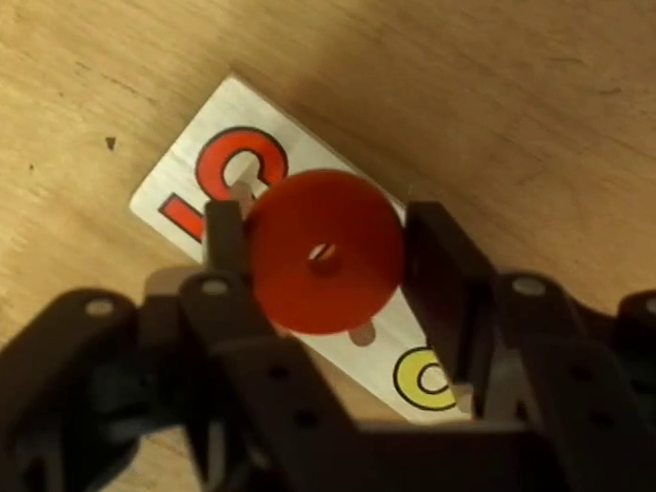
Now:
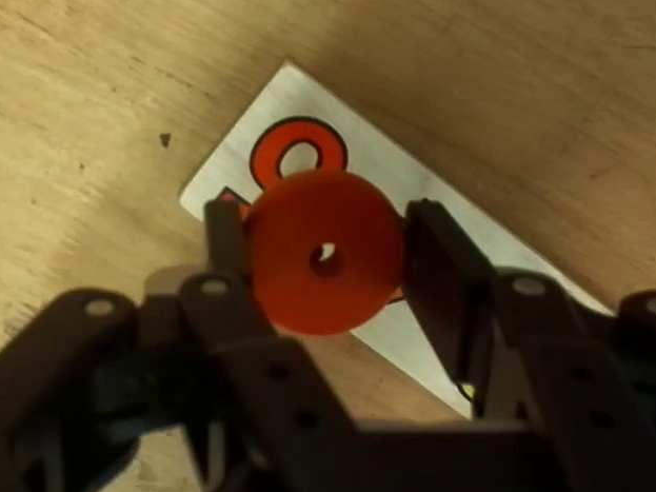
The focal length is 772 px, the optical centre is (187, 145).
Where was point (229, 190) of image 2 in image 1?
[175, 196]
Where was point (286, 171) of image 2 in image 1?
[230, 178]
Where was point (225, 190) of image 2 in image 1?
[172, 195]
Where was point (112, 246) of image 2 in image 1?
[60, 243]
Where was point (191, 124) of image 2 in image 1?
[135, 128]
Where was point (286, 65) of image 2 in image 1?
[230, 77]
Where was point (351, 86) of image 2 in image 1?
[287, 94]
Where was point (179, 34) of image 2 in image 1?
[123, 41]
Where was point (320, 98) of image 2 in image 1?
[262, 109]
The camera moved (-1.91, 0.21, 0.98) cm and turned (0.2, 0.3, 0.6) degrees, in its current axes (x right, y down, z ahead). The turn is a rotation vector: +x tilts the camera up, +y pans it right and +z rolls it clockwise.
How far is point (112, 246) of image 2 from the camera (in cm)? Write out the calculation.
Match in image 1: (60, 243)
Lens distortion: small
Corrected for the turn = (60, 243) rotated by (-0.2, -0.3, -0.6) degrees = (57, 247)
Disparity in x = 57 − 112 = -55 px
Pixels from centre = 57 − 187 = -130 px
Depth = (focal length × move right − pixels from centre × move ahead) / disparity = (772 × (-1.91) − (-130) × 0.98) / (-55) = (-1474.52 − (-127.4)) / (-55) = -1347.12 / (-55) = 24.5 cm
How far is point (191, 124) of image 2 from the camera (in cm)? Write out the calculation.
Match in image 1: (135, 128)
Lens distortion: small
Corrected for the turn = (135, 128) rotated by (-0.2, -0.3, -0.6) degrees = (131, 131)
Disparity in x = 131 − 191 = -60 px
Pixels from centre = 131 − 187 = -56 px
Depth = (focal length × move right − pixels from centre × move ahead) / disparity = (772 × (-1.91) − (-56) × 0.98) / (-60) = (-1474.52 − (-54.88)) / (-60) = -1419.64 / (-60) = 23.7 cm
